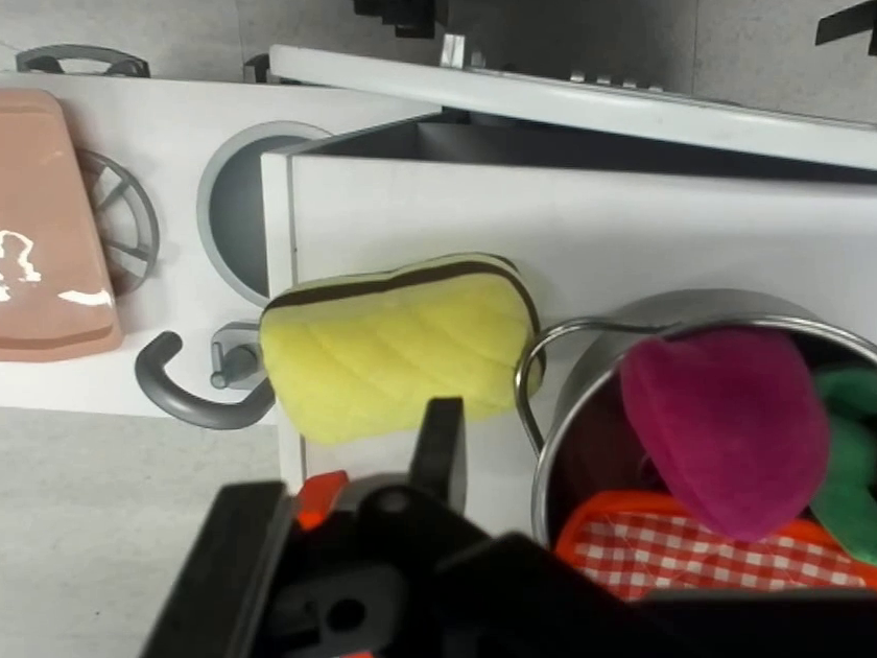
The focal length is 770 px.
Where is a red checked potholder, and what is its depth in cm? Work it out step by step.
Pixel: (635, 542)
Opposite edges: (555, 545), (838, 545)
Span in the image = 838 − 555 = 283 px
Actual span ≈ 8.3 cm
Depth = focal length × actual span ÷ span in the image = 770 × 8.3 ÷ 283 = 22.6 cm
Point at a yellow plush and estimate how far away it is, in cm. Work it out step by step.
Pixel: (394, 338)
Opposite edges: (269, 375), (537, 323)
Span in the image = √((537 − 269)² + (375 − 323)²) = 273 px
Actual span ≈ 8.2 cm
Depth = focal length × actual span ÷ span in the image = 770 × 8.2 ÷ 273 = 23.1 cm
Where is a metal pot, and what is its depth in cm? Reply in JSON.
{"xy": [671, 314], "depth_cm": 22.7}
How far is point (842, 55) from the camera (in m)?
0.970
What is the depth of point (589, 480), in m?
0.244
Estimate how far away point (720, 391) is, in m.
0.197
